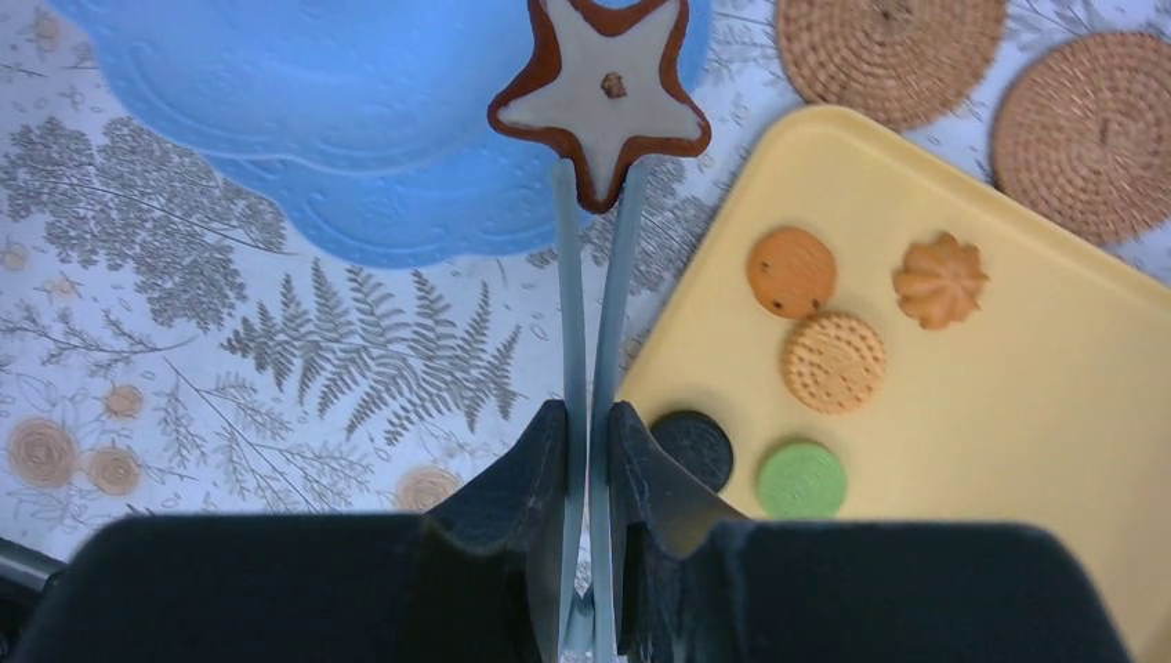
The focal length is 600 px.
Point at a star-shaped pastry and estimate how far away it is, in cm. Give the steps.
Position in the image: (595, 102)
Opposite edges: (489, 107), (696, 107)
Size in pixels = 696 - 489 = 207 px
Actual size ≈ 4.5 cm
Depth = focal length × actual size / size in pixels = 600 × 4.5 / 207 = 13.0 cm
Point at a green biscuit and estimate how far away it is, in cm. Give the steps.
Position in the image: (802, 473)
Opposite edges: (758, 478), (845, 478)
Size in pixels = 845 - 758 = 87 px
Actual size ≈ 4.3 cm
Depth = focal length × actual size / size in pixels = 600 × 4.3 / 87 = 29.7 cm
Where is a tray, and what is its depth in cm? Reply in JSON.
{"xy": [1010, 428], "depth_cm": 29.6}
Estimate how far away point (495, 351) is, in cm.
30.6
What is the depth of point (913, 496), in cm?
30.2
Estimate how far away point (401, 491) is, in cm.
31.6
